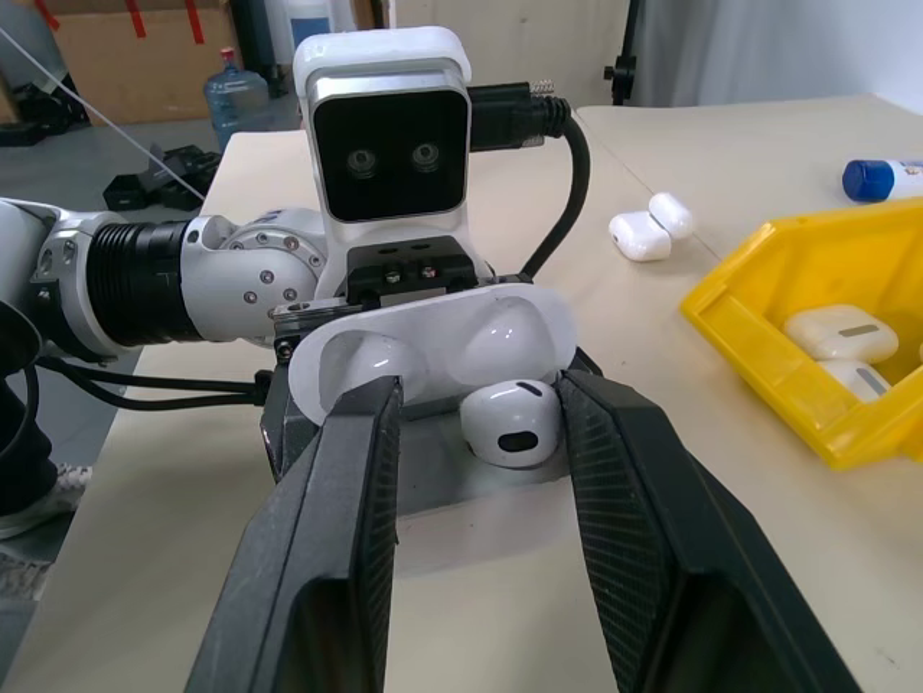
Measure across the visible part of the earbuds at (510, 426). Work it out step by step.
Physical size ≈ 1.6 cm
Edge pixels: (510, 381), (510, 468)
Size in pixels = 468 − 381 = 87 px
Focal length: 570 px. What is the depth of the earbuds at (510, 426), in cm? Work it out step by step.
Distance = focal length × physical size / size in pixels = 570 × 1.6 / 87 = 10.5 cm
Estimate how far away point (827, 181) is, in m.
0.515
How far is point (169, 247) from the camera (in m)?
0.237
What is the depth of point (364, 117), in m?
0.140
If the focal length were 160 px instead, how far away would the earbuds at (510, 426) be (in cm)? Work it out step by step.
Distance = focal length × physical size / size in pixels = 160 × 1.6 / 87 = 2.9 cm
